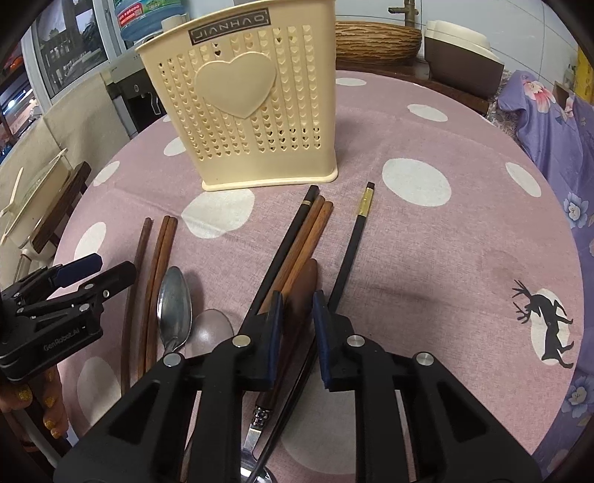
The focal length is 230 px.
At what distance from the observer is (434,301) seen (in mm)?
123

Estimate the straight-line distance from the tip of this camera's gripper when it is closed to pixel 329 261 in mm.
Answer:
36

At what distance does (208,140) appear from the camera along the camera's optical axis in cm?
16.6

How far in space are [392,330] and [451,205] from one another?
125mm

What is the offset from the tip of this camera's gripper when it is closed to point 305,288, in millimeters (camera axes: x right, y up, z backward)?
(4, 8, -4)

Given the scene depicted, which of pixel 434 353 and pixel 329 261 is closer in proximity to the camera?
pixel 434 353

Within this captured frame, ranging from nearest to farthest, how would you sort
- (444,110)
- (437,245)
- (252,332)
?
(252,332) → (437,245) → (444,110)

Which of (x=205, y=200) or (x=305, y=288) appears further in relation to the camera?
(x=205, y=200)

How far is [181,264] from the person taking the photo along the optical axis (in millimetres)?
162

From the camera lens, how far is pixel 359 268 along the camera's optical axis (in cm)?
14.4

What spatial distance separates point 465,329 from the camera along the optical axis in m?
0.108

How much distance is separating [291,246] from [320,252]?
0.021m

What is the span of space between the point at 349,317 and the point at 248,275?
71 millimetres

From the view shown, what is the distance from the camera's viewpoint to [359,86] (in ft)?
1.178

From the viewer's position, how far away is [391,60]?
0.474m

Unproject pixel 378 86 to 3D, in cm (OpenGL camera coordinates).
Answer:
(16.0, 30.5, -35.9)

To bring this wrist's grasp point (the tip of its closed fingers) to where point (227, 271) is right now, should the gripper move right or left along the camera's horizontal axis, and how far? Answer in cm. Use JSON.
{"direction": "left", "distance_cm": 5.1}

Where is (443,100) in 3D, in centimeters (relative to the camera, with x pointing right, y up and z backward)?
(29.1, 27.8, -32.2)

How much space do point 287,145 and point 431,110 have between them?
29.4 centimetres

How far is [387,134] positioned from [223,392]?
28.3cm

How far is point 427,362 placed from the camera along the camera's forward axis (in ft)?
0.198

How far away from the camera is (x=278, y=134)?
161 millimetres

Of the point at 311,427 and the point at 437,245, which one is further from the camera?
the point at 437,245

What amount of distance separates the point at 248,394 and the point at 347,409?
0.055 meters

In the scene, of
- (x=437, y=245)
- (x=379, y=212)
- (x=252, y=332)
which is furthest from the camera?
(x=379, y=212)

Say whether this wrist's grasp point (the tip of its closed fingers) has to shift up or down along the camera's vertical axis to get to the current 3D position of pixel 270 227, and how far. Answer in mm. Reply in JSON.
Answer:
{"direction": "up", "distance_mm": 46}

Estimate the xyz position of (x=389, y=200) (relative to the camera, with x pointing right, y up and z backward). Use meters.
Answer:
(0.075, 0.032, -0.176)
